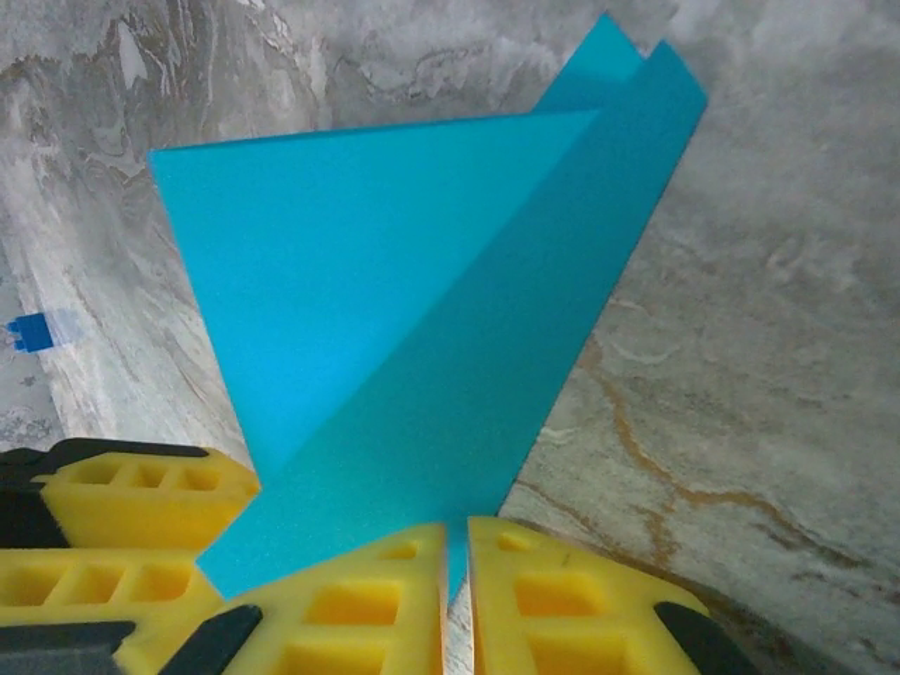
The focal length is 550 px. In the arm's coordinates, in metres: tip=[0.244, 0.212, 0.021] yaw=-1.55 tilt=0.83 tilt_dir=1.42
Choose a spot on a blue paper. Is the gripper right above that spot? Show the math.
Blue paper: pixel (404, 284)
Spot straight below the gripper: (461, 543)
Gap right in the picture ~ -0.008 m
Gap up in the picture ~ 0.045 m
Picture right, in the arm's axes = (cos(yaw), sin(yaw)) = (cos(-1.55), sin(-1.55)) = (0.021, -1.000)
Picture up, in the arm's axes = (-sin(yaw), cos(yaw)) = (1.000, 0.021)
Move = gap right * picture right + gap up * picture up = -0.008 * (0.021, -1.000) + 0.045 * (1.000, 0.021) = (0.045, 0.009) m
Goal = tip + move = (0.244, 0.212) + (0.045, 0.009) = (0.289, 0.221) m
Length of the move = sqrt(0.045**2 + 0.009**2) = 0.046 m
Lined up (within 0.02 m)? 0.046 >= 0.02, so no
